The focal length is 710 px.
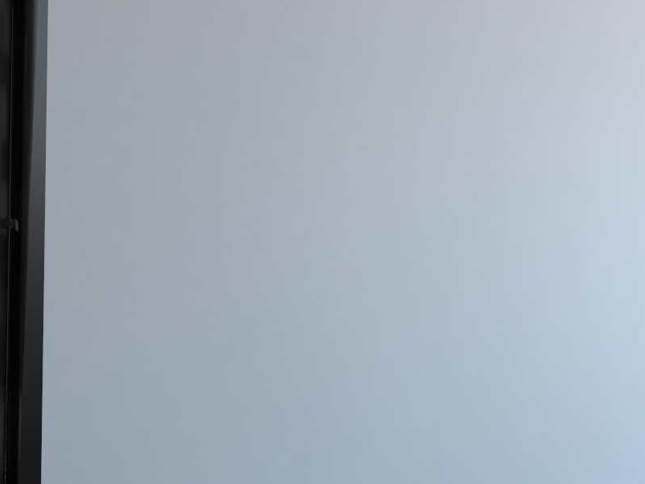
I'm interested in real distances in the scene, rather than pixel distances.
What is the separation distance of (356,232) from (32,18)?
1230 mm

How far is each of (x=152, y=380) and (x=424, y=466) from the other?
2.27ft

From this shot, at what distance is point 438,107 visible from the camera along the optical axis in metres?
1.77

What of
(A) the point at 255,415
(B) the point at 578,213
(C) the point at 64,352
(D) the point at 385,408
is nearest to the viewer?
(C) the point at 64,352

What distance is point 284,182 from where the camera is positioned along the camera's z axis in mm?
1622

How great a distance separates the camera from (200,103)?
1.56 metres

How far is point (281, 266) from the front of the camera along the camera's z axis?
5.29 ft

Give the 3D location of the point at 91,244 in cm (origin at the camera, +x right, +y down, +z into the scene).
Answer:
(-46, 1, 148)

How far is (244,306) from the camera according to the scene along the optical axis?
1580 millimetres

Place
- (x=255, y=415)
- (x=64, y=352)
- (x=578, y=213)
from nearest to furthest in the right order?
(x=64, y=352)
(x=255, y=415)
(x=578, y=213)

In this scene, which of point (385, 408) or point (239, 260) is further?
point (385, 408)

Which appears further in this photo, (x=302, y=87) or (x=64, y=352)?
(x=302, y=87)

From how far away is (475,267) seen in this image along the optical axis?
5.90ft

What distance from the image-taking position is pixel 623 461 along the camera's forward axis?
1956 mm

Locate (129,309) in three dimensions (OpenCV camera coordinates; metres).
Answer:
(-0.39, 0.14, 1.50)

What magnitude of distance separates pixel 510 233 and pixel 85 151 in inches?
41.1

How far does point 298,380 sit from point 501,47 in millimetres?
1018

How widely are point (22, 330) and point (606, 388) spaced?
1.94 m

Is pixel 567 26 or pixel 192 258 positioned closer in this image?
pixel 192 258

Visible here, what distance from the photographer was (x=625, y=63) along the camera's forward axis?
2009mm

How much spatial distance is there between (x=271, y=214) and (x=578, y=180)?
0.90 m

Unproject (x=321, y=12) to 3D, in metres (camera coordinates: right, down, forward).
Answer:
(0.00, -0.54, 1.67)

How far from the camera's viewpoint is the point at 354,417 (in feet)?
5.46
